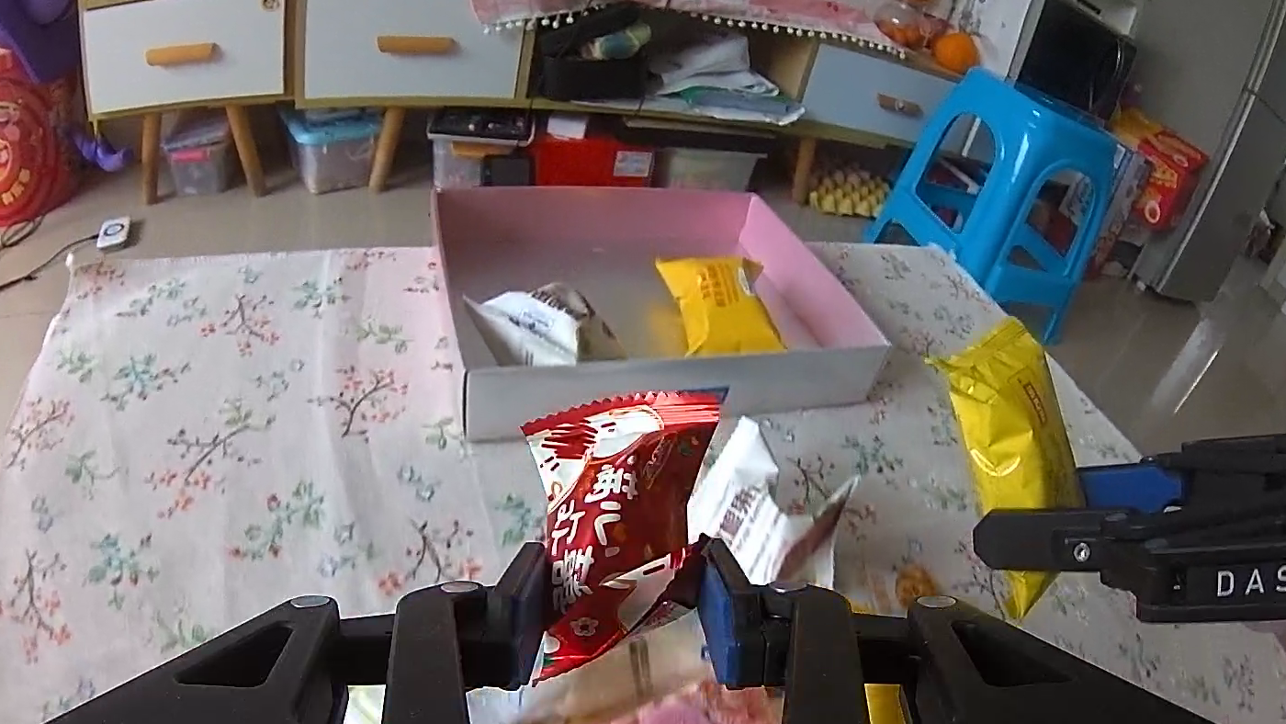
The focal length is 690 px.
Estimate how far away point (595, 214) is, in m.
0.493
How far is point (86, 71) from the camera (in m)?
0.763
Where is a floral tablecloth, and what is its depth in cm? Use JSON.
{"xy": [242, 420], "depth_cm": 32.0}
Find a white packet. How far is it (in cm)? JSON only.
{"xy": [536, 328], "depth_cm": 34.9}
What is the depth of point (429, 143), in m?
1.188
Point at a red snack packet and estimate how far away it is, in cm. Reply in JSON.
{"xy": [619, 503], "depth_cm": 14.3}
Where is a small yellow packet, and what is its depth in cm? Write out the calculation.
Pixel: (725, 300)
Opposite edges: (679, 318), (755, 292)
Size in the image = sqrt((755 - 679)^2 + (318 - 292)^2) = 80 px
Actual size: about 4.9 cm
Distance from the camera = focal length * actual size / size in the image = 690 * 4.9 / 80 = 42.3 cm
